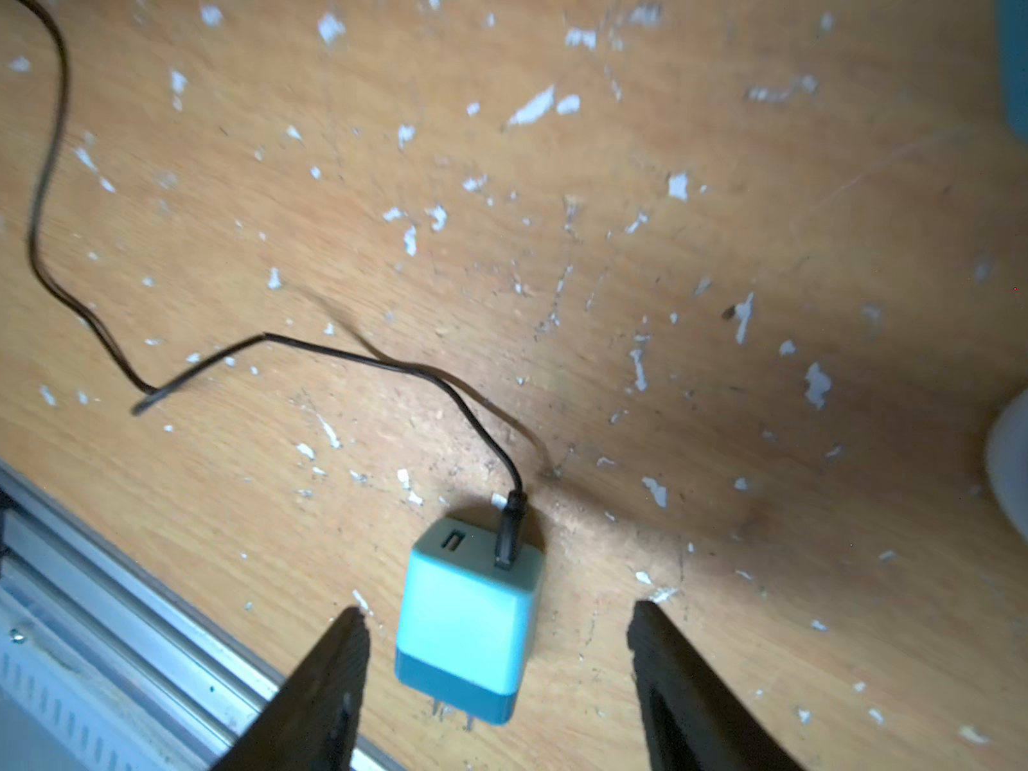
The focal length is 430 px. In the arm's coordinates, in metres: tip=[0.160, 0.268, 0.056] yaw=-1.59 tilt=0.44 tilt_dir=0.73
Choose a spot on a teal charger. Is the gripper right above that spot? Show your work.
Teal charger: at (465, 601)
Spot straight below the gripper: (536, 526)
Gap right in the picture ≈ -0.016 m
Gap up in the picture ≈ -0.013 m
Picture right, in the arm's axes = (cos(yaw), sin(yaw)) = (cos(-1.59), sin(-1.59)) = (-0.019, -1.000)
Picture up, in the arm's axes = (-sin(yaw), cos(yaw)) = (1.000, -0.019)
Move = gap right × picture right + gap up × picture up = -0.016 × (-0.019, -1.000) + (-0.013) × (1.000, -0.019) = (-0.013, 0.016) m
Target = tip + move = (0.160, 0.268) + (-0.013, 0.016) = (0.147, 0.284) m
Distance to move = √((-0.013)² + 0.016²) = 0.021 m
Lined up (within 0.02 m)? 0.021 ≥ 0.02, so no
